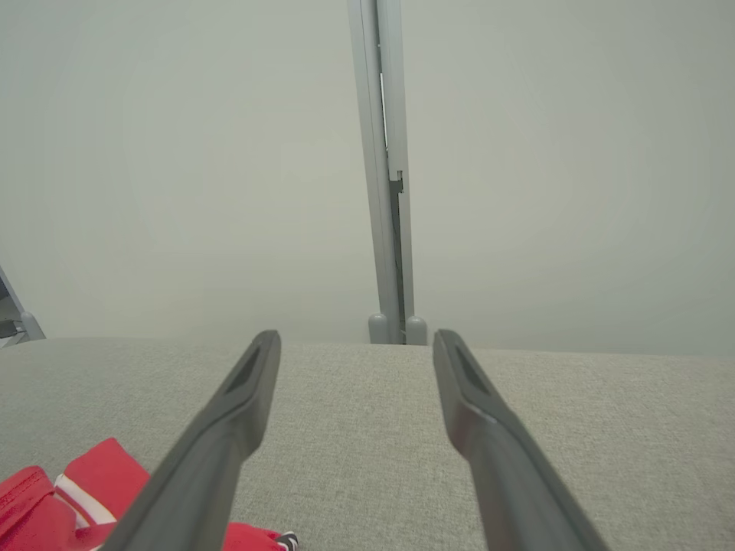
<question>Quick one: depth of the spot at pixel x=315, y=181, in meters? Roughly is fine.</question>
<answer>0.67 meters</answer>
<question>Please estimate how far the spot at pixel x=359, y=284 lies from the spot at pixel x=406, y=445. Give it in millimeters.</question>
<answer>482 millimeters</answer>
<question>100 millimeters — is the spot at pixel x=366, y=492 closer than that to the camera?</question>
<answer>no</answer>
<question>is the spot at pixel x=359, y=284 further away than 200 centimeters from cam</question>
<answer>no</answer>
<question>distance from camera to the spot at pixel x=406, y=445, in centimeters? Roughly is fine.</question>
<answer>26 centimeters</answer>
